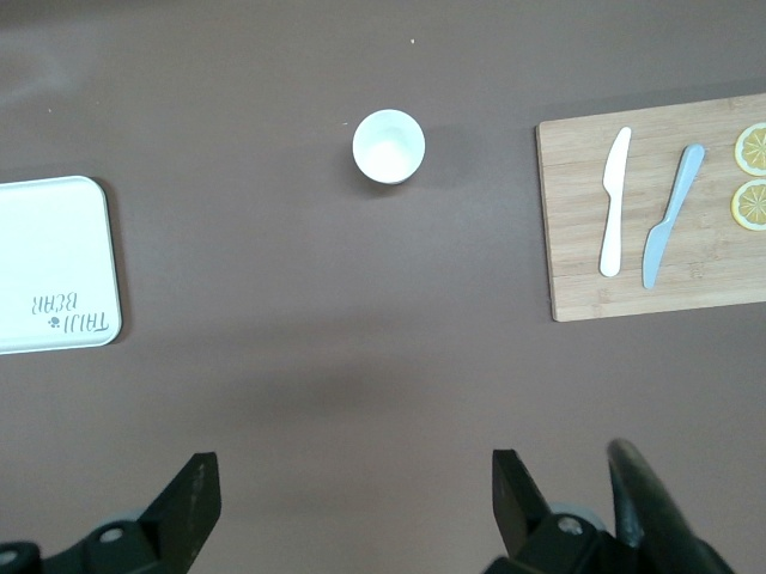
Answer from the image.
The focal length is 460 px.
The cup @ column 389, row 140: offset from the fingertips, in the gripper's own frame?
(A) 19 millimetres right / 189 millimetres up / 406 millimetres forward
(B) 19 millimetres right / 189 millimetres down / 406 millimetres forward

A

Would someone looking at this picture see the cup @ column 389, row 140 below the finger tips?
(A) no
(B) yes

A

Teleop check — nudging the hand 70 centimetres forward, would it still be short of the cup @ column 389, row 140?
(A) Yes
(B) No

B

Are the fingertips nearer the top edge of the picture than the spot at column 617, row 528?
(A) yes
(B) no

A

